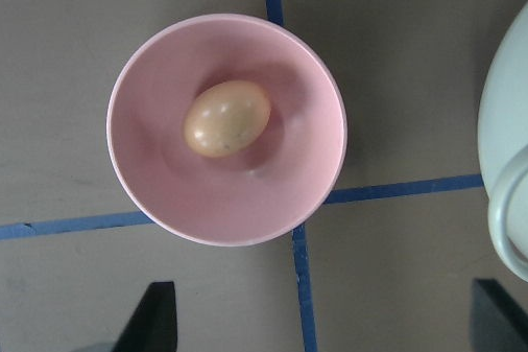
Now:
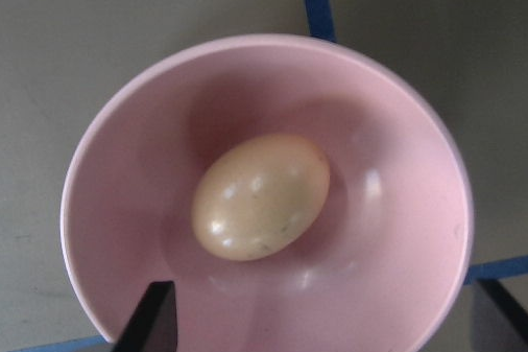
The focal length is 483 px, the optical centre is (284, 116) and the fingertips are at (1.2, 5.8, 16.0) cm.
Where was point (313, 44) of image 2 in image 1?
[270, 25]
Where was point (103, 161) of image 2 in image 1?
[134, 83]
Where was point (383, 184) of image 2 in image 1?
[304, 122]
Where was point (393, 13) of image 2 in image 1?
[320, 15]
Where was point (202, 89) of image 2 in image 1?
[199, 45]
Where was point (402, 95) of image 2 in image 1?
[317, 66]
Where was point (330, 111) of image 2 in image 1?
[276, 71]
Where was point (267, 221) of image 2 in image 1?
[229, 131]
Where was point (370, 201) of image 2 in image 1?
[296, 132]
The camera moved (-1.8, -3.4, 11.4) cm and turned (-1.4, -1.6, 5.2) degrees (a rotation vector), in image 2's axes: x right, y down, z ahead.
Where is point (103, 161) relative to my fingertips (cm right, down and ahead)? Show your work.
Match in image 1: (134, 83)
Lens distortion: small
Corrected for the turn = (134, 83) rotated by (1.4, 1.6, -5.2) degrees = (146, 85)
Parallax in y = 85 - 161 = -76 px
Pixels from centre = 85 - 116 = -31 px
Depth = (focal length * move down - pixels from centre * move ahead) / parallax = (483 * (-3.4) - (-31) * 11.4) / (-76) = (-1642.2 - (-353.4)) / (-76) = -1288.8 / (-76) = 17.0 cm
Right of the camera = (x - centre x) * depth / focal length = (103 - 284) * 17.0 / 483 = -6.4 cm
Down from the camera = (y - centre y) * depth / focal length = (161 - 116) * 17.0 / 483 = 1.6 cm
Offset = (right, down, depth) - fingertips = (-6.4, 1.6, 17.0) - (1.2, 5.8, 16.0) = (-7.6, -4.2, 1.0) cm
Would the fingertips close on that exact spot? no
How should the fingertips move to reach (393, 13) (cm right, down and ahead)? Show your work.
Match in image 1: (320, 15)
Lens distortion: small
Corrected for the turn = (320, 15) rotated by (1.4, 1.6, -5.2) degrees = (324, -1)
Parallax in x = 324 - 393 = -69 px
Pixels from centre = 324 - 284 = 40 px
Depth = (focal length * move right - pixels from centre * move ahead) / parallax = (483 * (-1.8) - 40 * 11.4) / (-69) = (-869.4 - 456) / (-69) = -1325.4 / (-69) = 19.2 cm
Right of the camera = (x - centre x) * depth / focal length = (393 - 284) * 19.2 / 483 = 4.3 cm
Down from the camera = (y - centre y) * depth / focal length = (13 - 116) * 19.2 / 483 = -4.1 cm
Offset = (right, down, depth) - fingertips = (4.3, -4.1, 19.2) - (1.2, 5.8, 16.0) = (3.1, -9.9, 3.2) cm
Would the fingertips close on that exact spot? no
